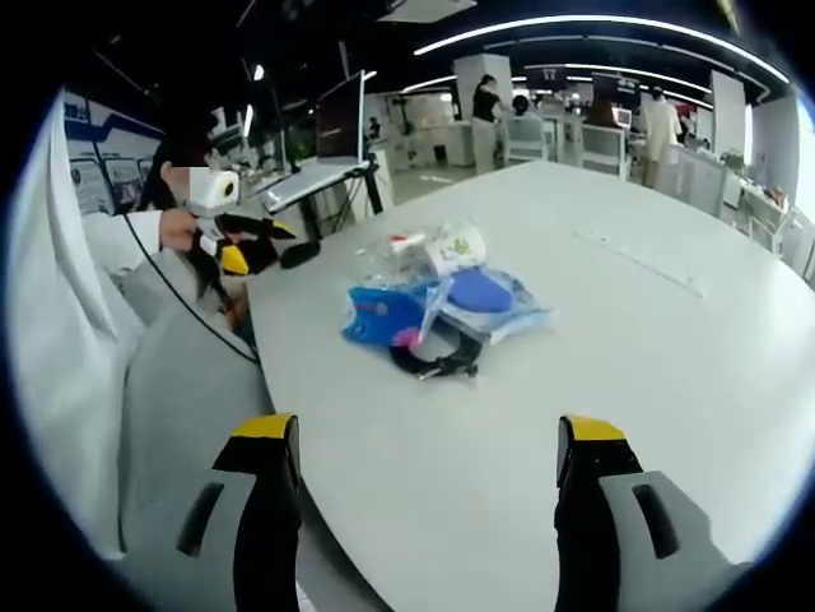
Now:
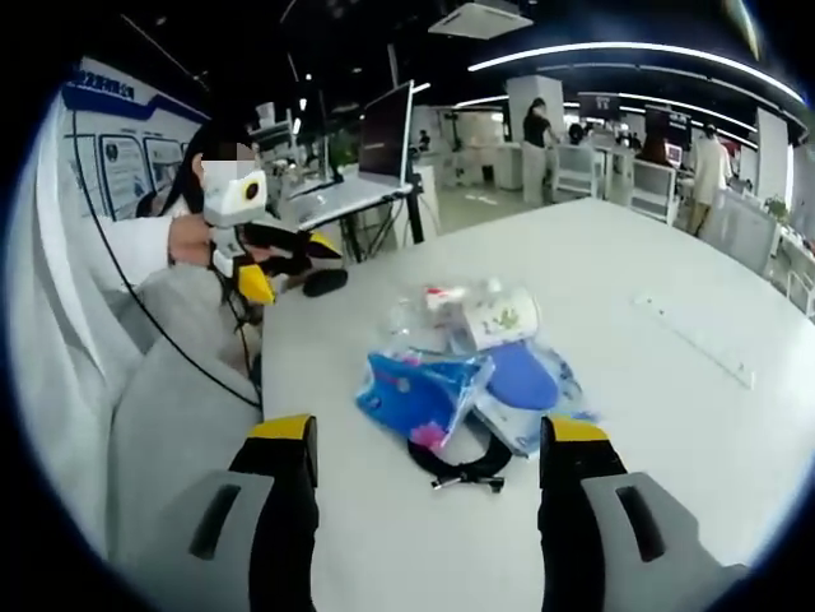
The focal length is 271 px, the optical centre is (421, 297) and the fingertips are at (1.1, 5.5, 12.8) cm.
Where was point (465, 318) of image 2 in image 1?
[426, 253]
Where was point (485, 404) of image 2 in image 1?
[450, 310]
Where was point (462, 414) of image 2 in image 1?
[431, 316]
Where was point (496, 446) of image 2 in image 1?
[465, 340]
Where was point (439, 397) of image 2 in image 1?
[413, 308]
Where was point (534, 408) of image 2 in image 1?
[492, 311]
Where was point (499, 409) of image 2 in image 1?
[462, 313]
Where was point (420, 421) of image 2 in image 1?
[398, 329]
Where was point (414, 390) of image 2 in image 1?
[391, 311]
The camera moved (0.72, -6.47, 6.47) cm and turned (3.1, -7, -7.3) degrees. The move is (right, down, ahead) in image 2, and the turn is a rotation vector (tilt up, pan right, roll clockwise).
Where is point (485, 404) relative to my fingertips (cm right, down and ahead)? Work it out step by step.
In image 1: (450, 310)
Lens distortion: too large to triangulate
Depth: about 23.9 cm
Right of the camera: about 6.2 cm
Down from the camera: about 10.3 cm
Offset = (right, down, depth) - fingertips = (6.2, 10.3, 23.9) - (1.1, 5.5, 12.8) = (5.1, 4.8, 11.1) cm
Would the fingertips close on that exact spot? no
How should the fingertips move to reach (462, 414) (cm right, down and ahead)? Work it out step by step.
In image 1: (431, 316)
Lens distortion: too large to triangulate
Depth: about 21.6 cm
Right of the camera: about 3.5 cm
Down from the camera: about 10.1 cm
Offset = (right, down, depth) - fingertips = (3.5, 10.1, 21.6) - (1.1, 5.5, 12.8) = (2.4, 4.6, 8.8) cm
Would the fingertips close on that exact spot? no
